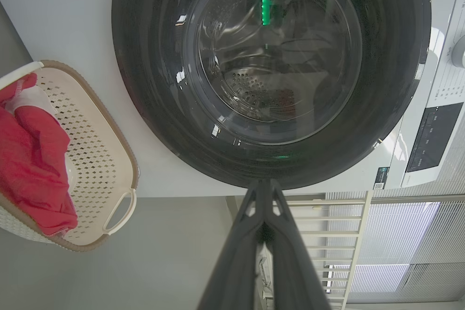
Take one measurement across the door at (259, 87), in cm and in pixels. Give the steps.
Real size ≈ 47.9 cm
Opposite edges: (126, 87), (414, 87)
Apparent size = 414 - 126 = 288 px
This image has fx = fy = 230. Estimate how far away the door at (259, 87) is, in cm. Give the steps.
Depth = focal length × real size / apparent size = 230 × 47.9 / 288 = 38.3 cm
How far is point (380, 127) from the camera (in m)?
0.40
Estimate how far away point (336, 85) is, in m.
0.42
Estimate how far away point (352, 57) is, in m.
0.38
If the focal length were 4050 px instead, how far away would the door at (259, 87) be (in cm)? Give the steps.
Depth = focal length × real size / apparent size = 4050 × 47.9 / 288 = 673.6 cm
